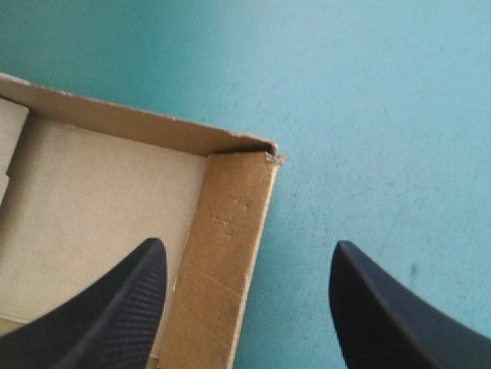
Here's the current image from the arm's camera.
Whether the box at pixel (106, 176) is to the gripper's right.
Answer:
no
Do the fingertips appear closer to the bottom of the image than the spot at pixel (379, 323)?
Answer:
no
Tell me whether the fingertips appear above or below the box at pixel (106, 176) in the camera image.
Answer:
below
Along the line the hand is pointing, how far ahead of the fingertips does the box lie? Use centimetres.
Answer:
20.8cm
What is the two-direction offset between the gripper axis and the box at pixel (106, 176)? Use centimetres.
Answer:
12.4cm to the left, 5.4cm down
